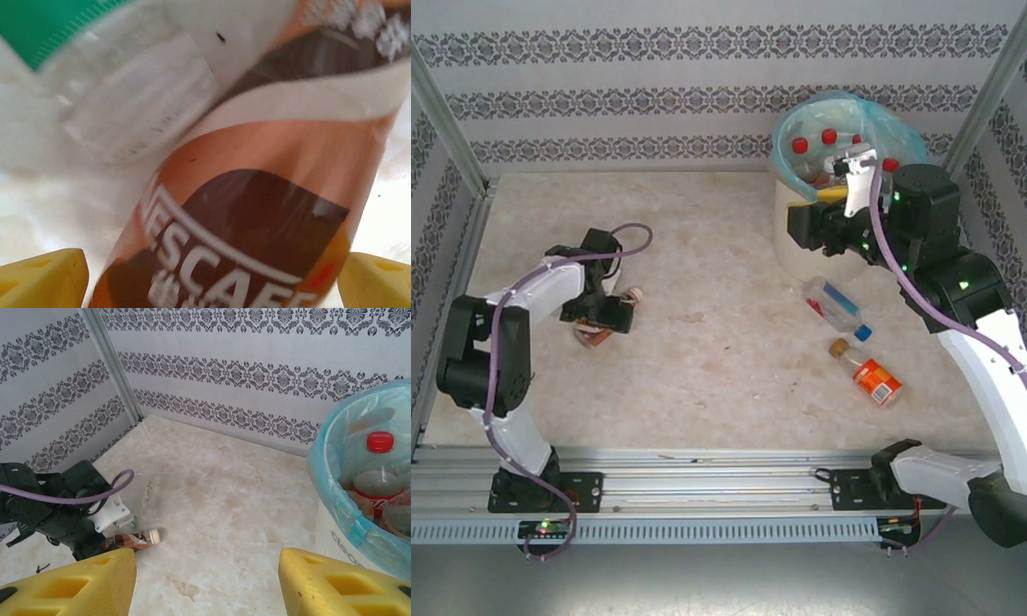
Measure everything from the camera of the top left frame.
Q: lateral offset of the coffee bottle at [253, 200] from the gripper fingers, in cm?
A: Right 0.8cm
